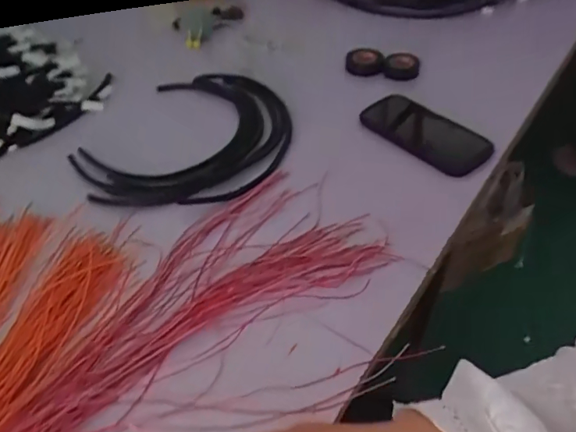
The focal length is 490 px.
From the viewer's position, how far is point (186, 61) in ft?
3.22

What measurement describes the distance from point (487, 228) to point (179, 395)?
3.796 feet

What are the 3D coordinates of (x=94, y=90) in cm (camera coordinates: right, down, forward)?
(-29.5, -19.1, 74.1)

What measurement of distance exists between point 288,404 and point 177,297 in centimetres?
15.0

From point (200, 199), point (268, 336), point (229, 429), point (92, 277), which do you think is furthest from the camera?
point (200, 199)

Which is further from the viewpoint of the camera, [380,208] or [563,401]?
[380,208]

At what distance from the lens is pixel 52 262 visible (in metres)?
0.52

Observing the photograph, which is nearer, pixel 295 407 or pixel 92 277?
pixel 295 407

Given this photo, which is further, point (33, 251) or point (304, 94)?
point (304, 94)

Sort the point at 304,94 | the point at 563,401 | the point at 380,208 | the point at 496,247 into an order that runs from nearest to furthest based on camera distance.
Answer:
the point at 563,401 → the point at 380,208 → the point at 304,94 → the point at 496,247

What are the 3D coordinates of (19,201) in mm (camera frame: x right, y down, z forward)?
(-332, -18, 600)

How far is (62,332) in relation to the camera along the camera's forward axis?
0.45m

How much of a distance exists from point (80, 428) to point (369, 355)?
9.58 inches

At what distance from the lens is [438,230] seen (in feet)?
2.65

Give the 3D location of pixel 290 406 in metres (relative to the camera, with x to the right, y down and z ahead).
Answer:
(0.002, 0.156, 0.398)

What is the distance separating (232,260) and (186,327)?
9.0 cm

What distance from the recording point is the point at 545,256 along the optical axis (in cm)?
156.9

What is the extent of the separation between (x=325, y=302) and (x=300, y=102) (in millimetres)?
639

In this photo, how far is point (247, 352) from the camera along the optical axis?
431 millimetres

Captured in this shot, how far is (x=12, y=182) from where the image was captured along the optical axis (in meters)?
0.61

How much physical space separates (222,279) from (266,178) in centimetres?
15.3

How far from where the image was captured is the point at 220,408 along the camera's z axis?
0.40 meters

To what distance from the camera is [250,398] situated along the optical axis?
40.7cm
